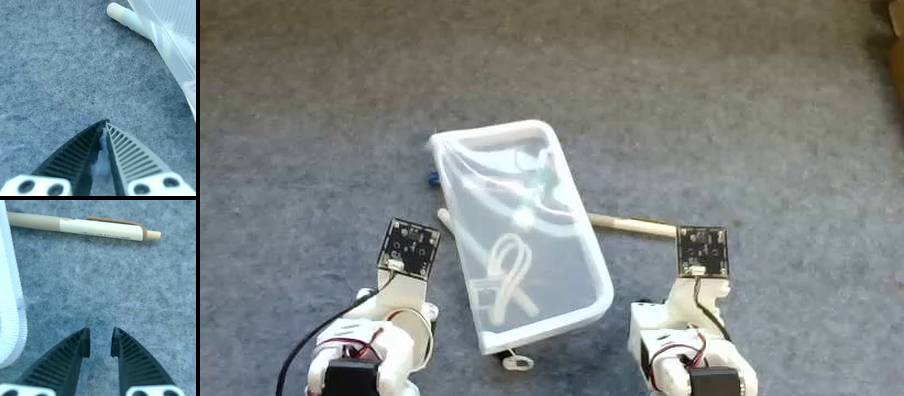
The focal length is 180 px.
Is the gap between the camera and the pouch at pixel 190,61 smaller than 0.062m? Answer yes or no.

No

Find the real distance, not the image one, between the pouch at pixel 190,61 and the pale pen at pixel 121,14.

0.066m

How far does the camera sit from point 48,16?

0.171m

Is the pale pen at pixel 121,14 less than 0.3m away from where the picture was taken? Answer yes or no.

Yes

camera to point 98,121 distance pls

0.147m

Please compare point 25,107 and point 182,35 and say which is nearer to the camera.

Point 182,35

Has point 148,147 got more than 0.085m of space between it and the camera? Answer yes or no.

Yes

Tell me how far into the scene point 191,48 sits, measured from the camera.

0.133m

